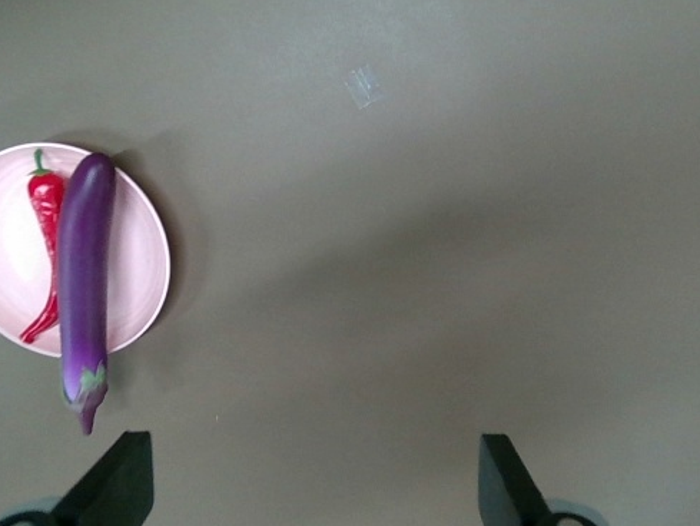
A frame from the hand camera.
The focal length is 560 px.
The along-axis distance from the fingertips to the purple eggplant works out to 290mm.
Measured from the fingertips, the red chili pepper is 403mm away.
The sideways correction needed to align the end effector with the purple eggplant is 211mm left.
